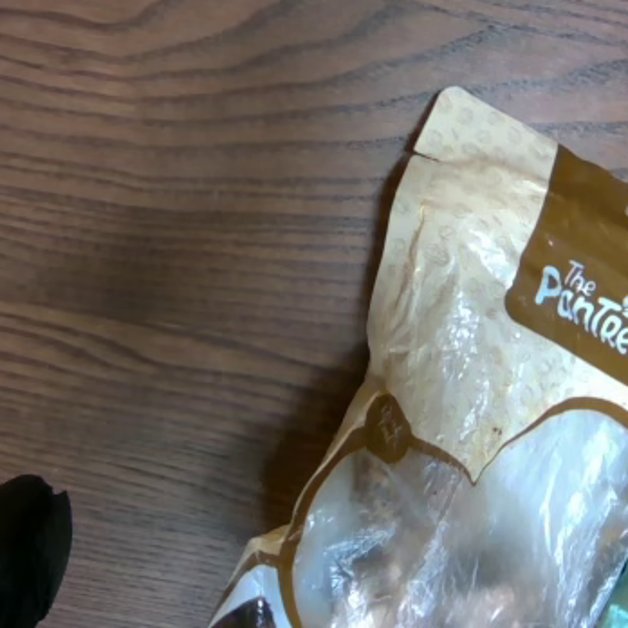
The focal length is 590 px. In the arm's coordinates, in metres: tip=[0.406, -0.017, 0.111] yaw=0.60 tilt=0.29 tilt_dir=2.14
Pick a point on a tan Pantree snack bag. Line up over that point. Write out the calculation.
Tan Pantree snack bag: pixel (567, 296)
Going straight down, the gripper lands at: (333, 345)
Gap right in the image ≈ 0.072 m
Gap up in the image ≈ 0.022 m
Image right, in the arm's axes = (cos(yaw), sin(yaw)) = (cos(0.60), sin(0.60)) = (0.825, 0.565)
Image up, in the arm's axes = (-sin(yaw), cos(yaw)) = (-0.565, 0.825)
Move = gap right × image right + gap up × image up = 0.072 × (0.825, 0.565) + 0.022 × (-0.565, 0.825) = (0.047, 0.059) m
New position = tip + move = (0.406, -0.017) + (0.047, 0.059) = (0.453, 0.042) m
Length of the move = √(0.047² + 0.059²) = 0.075 m
Lined up before moving (within 0.02 m)? 0.075 ≥ 0.02, so no
